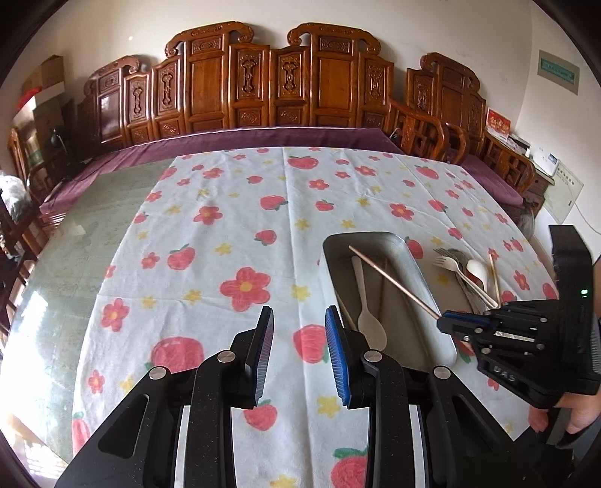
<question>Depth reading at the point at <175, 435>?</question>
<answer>Around 0.050 m.</answer>
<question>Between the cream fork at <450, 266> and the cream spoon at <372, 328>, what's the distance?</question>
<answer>Around 0.185 m.</answer>
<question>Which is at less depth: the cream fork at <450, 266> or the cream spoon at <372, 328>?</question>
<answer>The cream spoon.</answer>
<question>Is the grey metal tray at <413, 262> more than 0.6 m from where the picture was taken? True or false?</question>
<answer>False.</answer>
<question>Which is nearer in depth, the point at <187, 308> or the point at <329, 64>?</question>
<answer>The point at <187, 308>.</answer>
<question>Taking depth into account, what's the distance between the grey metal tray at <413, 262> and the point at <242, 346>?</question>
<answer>Around 0.258 m.</answer>
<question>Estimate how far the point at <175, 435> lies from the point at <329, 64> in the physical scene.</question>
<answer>Around 1.414 m.</answer>
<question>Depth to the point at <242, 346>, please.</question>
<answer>Around 0.091 m.</answer>
